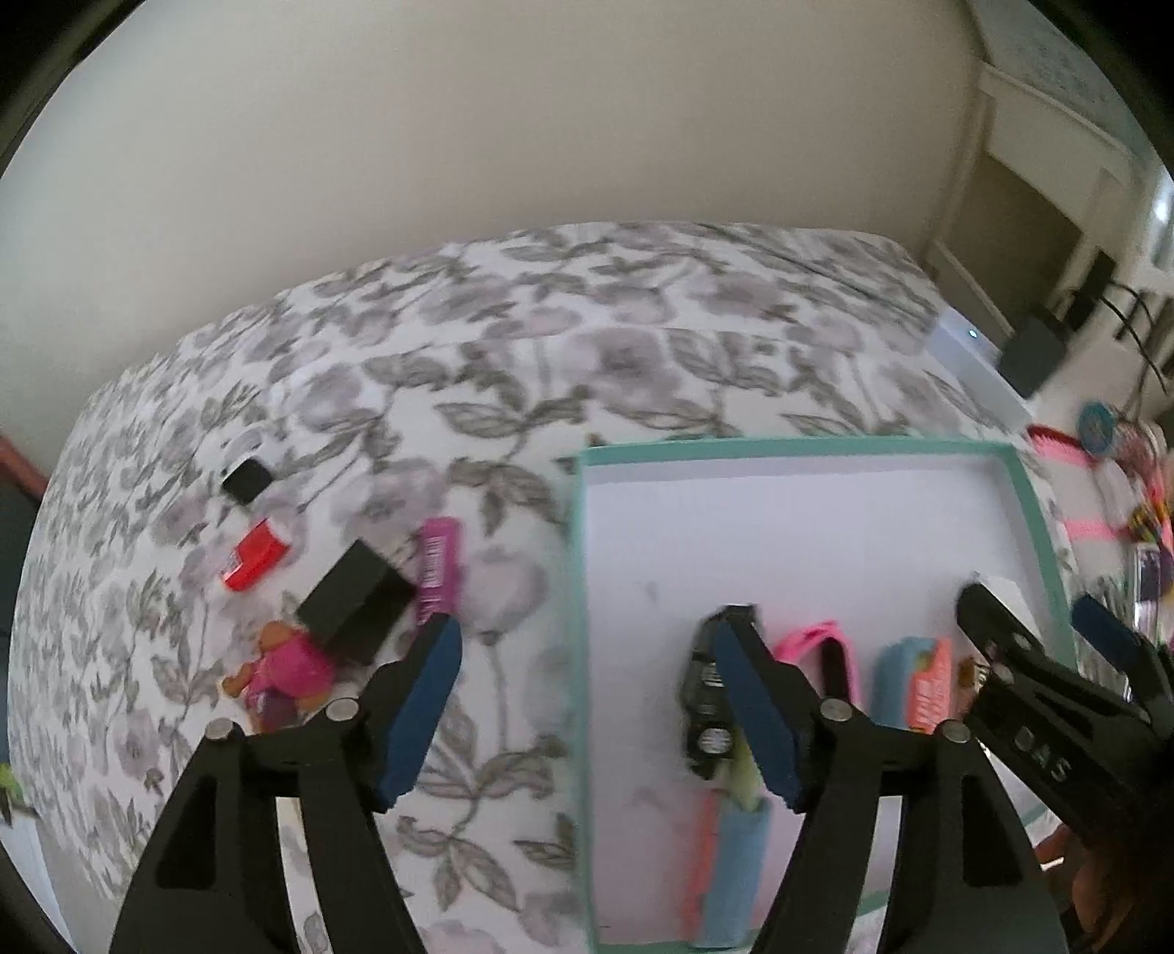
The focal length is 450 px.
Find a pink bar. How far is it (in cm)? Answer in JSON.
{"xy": [437, 569], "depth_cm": 21.4}
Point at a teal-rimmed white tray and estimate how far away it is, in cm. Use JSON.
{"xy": [807, 450], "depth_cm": 21.5}
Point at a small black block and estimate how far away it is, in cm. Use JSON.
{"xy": [245, 481], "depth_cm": 24.5}
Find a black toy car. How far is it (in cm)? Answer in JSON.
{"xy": [708, 704], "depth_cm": 15.6}
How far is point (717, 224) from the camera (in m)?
0.362
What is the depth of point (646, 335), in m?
0.275
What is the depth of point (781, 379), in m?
0.266
